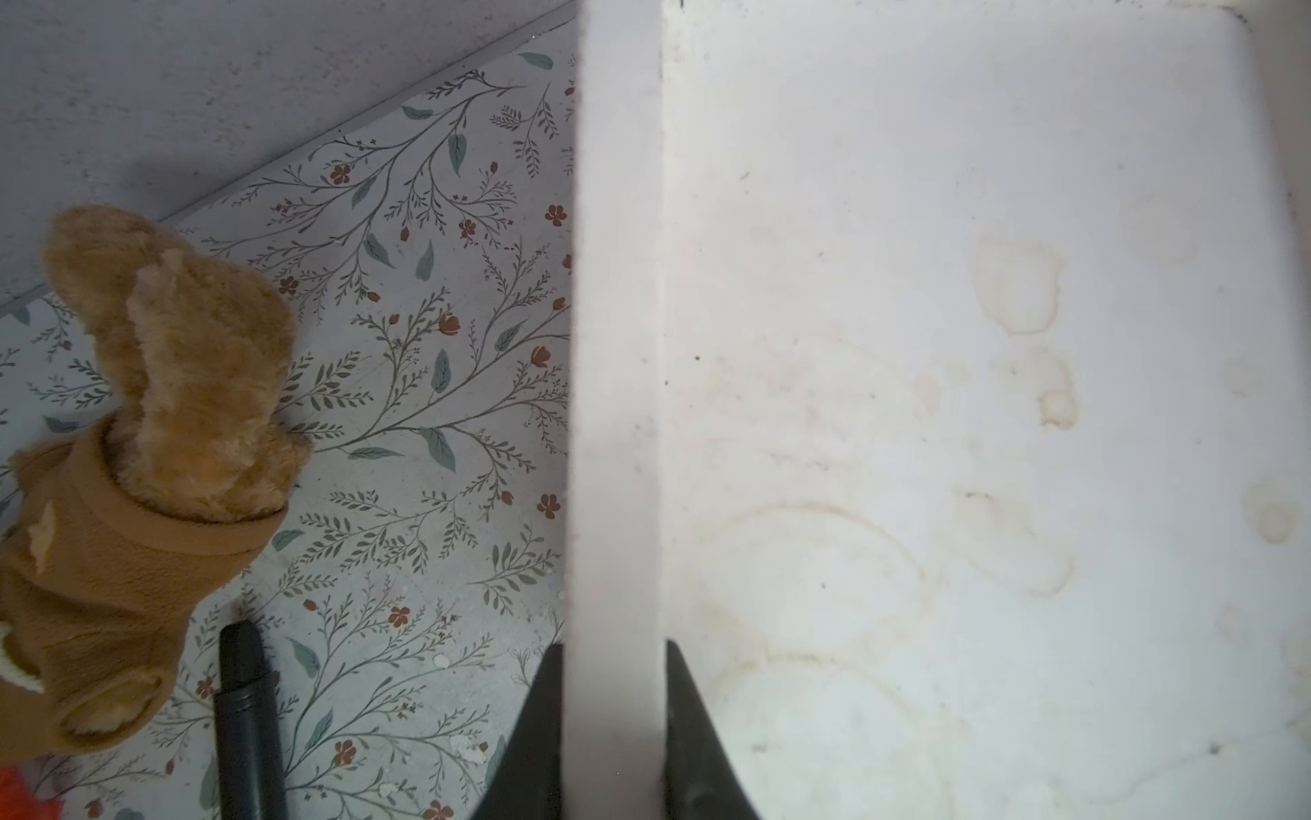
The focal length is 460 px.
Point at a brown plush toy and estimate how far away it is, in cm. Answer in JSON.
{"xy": [152, 499], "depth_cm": 24.4}
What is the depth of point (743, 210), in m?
0.115
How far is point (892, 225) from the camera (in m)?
0.116
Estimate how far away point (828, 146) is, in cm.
11.7
